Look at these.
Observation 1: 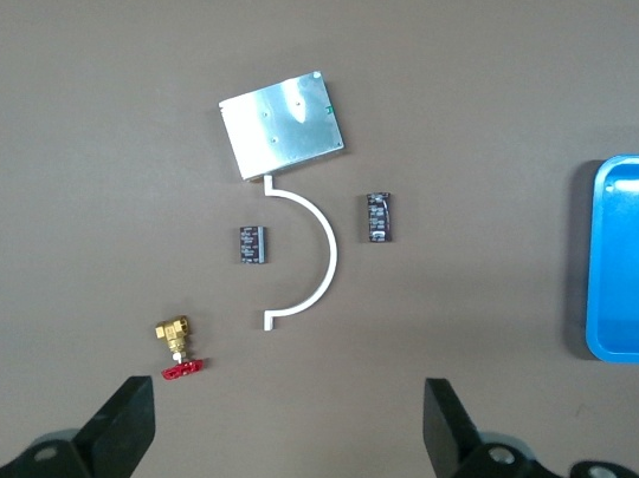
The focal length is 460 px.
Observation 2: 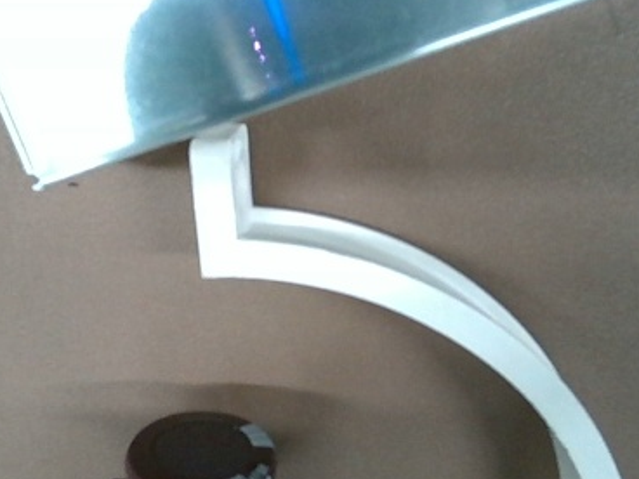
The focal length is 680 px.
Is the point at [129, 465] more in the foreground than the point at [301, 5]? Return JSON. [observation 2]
{"estimate": false}

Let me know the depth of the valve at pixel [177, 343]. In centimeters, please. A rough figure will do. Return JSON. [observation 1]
{"estimate_cm": 59}

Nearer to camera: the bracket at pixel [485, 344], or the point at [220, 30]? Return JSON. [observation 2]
{"estimate": "point at [220, 30]"}

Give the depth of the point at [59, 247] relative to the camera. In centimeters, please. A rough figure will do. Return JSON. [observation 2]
{"estimate_cm": 15}

